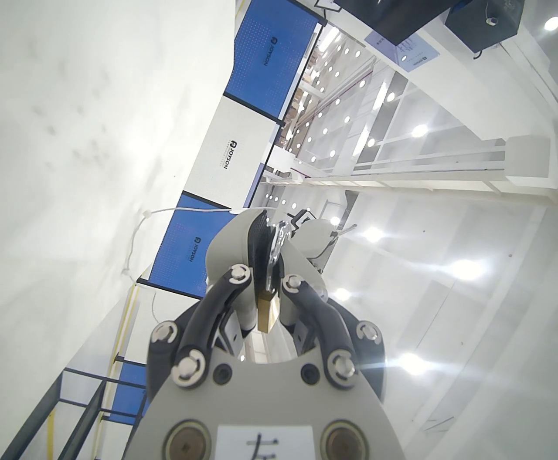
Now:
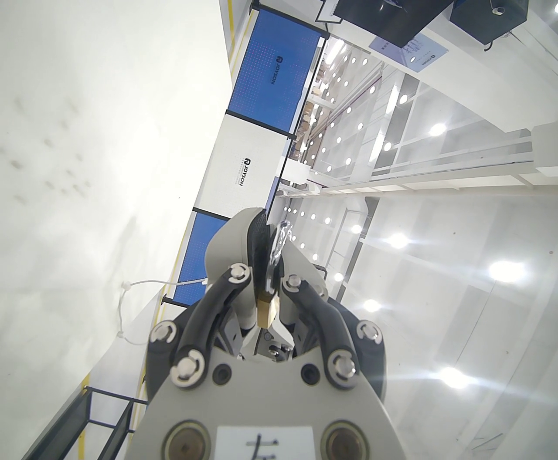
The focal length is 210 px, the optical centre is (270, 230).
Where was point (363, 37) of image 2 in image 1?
[359, 29]
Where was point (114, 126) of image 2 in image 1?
[135, 100]
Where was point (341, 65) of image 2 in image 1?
[334, 54]
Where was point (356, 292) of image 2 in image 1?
[329, 281]
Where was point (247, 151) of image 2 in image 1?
[234, 133]
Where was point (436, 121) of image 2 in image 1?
[419, 122]
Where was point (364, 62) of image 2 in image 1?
[356, 54]
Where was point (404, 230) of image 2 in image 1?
[379, 224]
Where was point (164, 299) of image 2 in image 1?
[138, 279]
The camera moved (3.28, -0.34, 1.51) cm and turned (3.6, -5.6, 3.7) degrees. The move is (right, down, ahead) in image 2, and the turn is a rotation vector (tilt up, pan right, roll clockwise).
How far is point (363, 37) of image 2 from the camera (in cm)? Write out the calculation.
Same point in image 1: (359, 29)
Lens distortion: too large to triangulate
Depth by eye: about 255.2 cm
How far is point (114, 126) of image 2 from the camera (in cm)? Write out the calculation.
Same point in image 1: (135, 100)
Lens distortion: too large to triangulate
Depth by eye: about 18.3 cm
